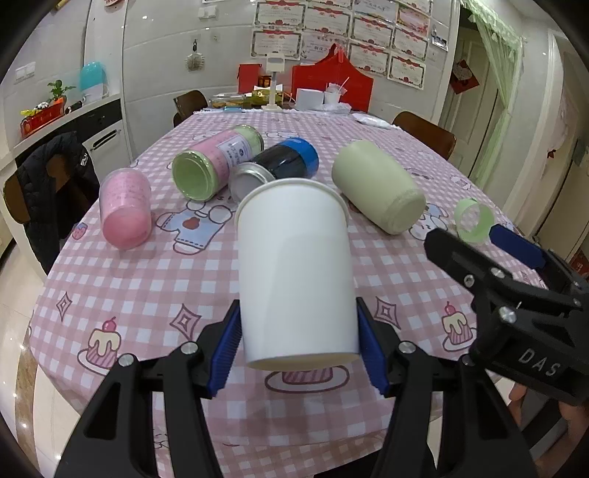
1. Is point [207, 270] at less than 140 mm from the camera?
no
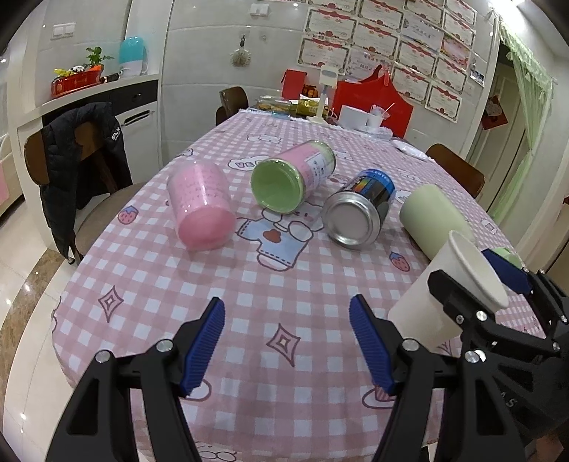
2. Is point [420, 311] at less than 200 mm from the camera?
yes
